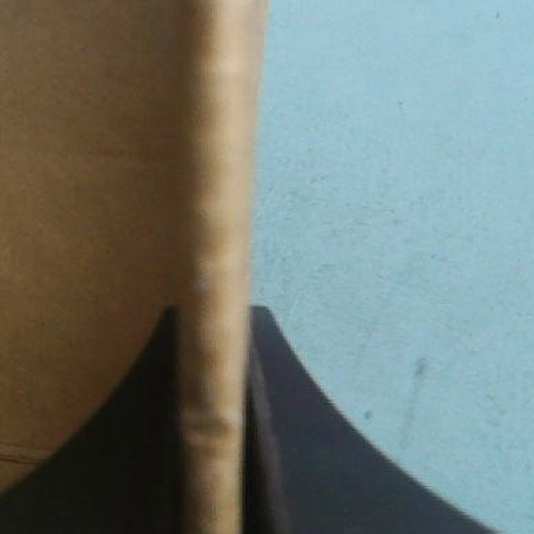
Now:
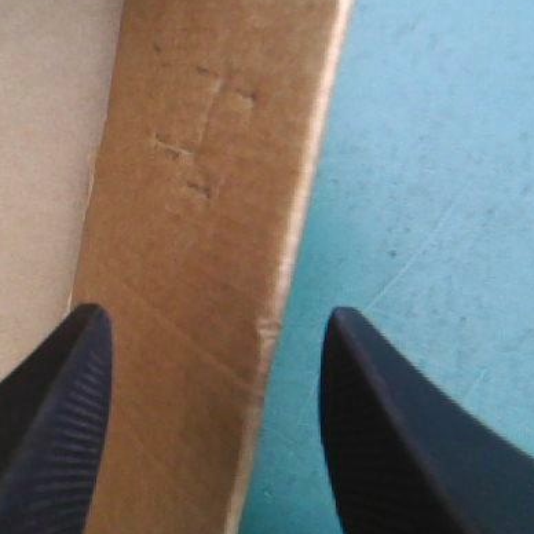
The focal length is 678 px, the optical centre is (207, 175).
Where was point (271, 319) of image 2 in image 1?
moved
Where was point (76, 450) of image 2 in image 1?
on the gripper
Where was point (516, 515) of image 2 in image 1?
on the gripper
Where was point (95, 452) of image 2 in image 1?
on the gripper
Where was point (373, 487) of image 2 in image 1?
on the gripper
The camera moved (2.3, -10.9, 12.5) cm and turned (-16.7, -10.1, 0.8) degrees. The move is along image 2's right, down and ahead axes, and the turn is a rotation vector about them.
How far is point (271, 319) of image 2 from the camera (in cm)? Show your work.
Match in image 1: it moved, so can't triangulate
Depth by eye ~ 12.4 cm
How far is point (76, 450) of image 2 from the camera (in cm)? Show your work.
Match in image 1: it moves with the camera, so can't triangulate
Depth by eye ~ 9.7 cm
